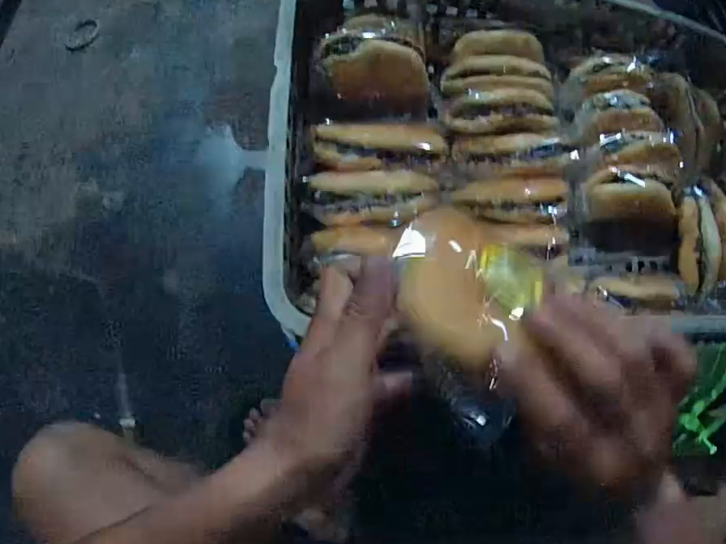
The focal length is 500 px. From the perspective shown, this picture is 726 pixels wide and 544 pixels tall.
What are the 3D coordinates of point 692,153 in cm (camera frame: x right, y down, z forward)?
(40.6, -16.2, 51.3)

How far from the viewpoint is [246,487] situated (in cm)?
23.6

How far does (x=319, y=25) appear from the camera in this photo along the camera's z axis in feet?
1.632

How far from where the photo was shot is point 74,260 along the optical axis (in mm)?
768

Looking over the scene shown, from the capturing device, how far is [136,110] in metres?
0.834

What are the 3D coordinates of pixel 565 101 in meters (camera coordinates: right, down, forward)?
(0.236, -0.210, 0.538)

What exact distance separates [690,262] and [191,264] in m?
0.707

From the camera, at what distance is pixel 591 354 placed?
0.209 metres

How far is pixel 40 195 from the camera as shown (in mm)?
795

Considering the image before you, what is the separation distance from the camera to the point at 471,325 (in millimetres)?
241

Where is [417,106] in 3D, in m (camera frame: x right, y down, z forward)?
(0.061, -0.194, 0.557)

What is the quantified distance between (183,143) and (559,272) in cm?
66.5

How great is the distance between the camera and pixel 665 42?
0.522 meters

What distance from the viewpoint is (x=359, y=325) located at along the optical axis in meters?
0.231
